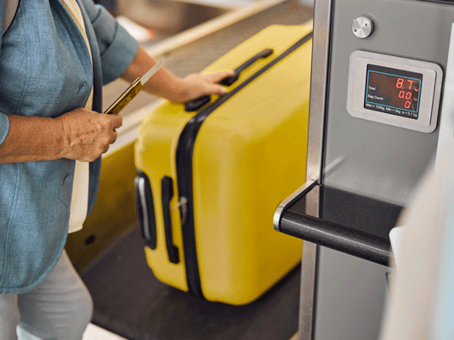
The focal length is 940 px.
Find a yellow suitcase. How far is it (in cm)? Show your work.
Position in the image: (229, 173)
Endpoints: (190, 291), (277, 25)
Apparent size = sqrt((277 - 190)^2 + (291 - 25)^2) = 280 px
True size ≈ 61.0 cm
Depth = focal length * true size / apparent size = 940 * 61.0 / 280 = 204.8 cm
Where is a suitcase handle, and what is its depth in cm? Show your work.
Position in the image: (227, 81)
Endpoints: (185, 110), (272, 48)
Apparent size = sqrt((272 - 185)^2 + (110 - 48)^2) = 107 px
True size ≈ 22.9 cm
Depth = focal length * true size / apparent size = 940 * 22.9 / 107 = 201.2 cm
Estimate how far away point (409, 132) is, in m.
1.537
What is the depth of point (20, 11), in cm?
154.1
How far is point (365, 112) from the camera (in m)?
1.557
